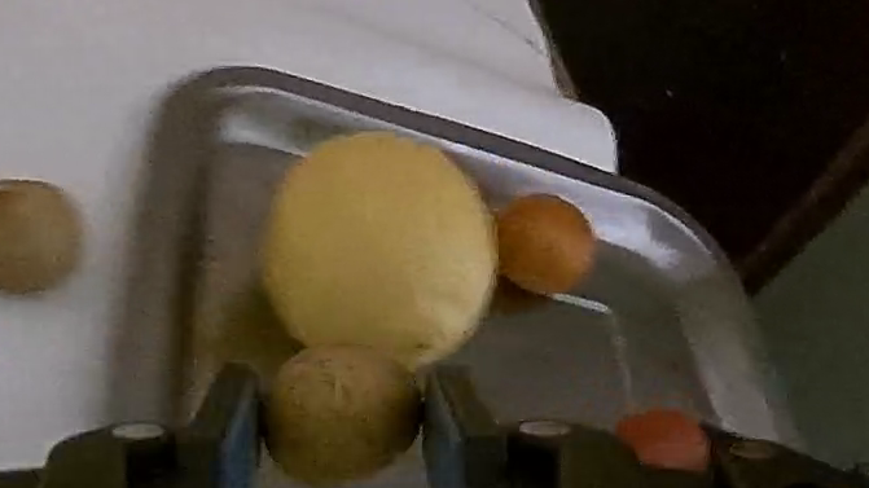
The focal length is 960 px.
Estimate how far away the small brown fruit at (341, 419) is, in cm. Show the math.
Physical span ~ 2.2 cm
Edges: (341, 346), (341, 486)
Span in the image = 486 - 346 = 140 px
Depth = focal length * physical span / span in the image = 960 * 2.2 / 140 = 15.1 cm
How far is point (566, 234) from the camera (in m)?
0.280
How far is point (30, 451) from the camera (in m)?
0.188
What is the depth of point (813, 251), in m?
0.811
